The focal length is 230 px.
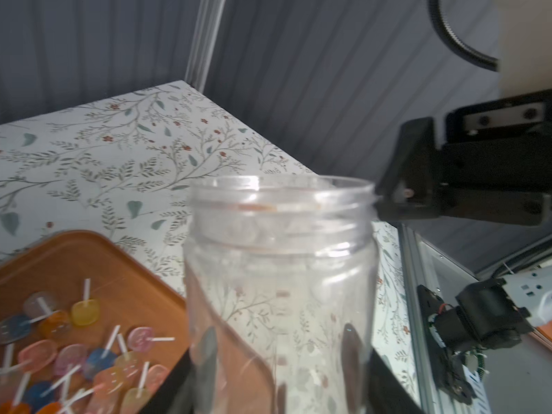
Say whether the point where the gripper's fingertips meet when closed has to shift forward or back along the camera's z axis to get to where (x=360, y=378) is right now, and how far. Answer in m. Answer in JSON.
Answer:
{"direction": "back", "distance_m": 0.027}

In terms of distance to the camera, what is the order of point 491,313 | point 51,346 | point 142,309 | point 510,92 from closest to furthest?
point 510,92
point 51,346
point 142,309
point 491,313

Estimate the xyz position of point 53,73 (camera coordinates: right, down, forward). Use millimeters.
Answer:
(-331, -186, 346)

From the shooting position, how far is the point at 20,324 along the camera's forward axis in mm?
205

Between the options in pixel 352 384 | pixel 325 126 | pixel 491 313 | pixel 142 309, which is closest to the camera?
pixel 352 384

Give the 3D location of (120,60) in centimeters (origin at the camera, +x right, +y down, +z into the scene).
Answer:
(-28.9, -25.7, 43.3)

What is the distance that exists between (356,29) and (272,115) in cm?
26.6

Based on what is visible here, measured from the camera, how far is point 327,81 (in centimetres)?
56.6

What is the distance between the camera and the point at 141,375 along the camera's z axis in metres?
0.222

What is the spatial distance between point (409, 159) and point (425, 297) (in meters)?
0.482

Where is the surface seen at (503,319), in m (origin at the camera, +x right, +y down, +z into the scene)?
(0.349, 0.162, 0.353)

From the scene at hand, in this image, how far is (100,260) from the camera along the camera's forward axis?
0.265 m

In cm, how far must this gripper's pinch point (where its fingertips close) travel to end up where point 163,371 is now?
20.4

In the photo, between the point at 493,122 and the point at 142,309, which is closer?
the point at 493,122

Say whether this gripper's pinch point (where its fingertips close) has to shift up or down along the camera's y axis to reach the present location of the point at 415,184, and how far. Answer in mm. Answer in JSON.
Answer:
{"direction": "up", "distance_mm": 64}

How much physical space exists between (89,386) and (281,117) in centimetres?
60.9

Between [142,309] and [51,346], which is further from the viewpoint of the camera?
[142,309]

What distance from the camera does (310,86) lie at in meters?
0.583

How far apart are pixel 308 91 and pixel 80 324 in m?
0.594

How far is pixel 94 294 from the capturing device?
0.244 metres

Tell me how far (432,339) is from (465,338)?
0.050 metres

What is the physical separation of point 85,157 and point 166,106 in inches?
8.69

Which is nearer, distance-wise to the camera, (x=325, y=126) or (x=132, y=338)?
(x=132, y=338)

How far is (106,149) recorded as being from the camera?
0.366m

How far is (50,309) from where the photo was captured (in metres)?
0.218

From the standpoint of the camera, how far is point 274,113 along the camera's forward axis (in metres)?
0.646

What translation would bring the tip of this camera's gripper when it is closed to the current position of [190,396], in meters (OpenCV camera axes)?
(-0.025, 0.001, -0.028)
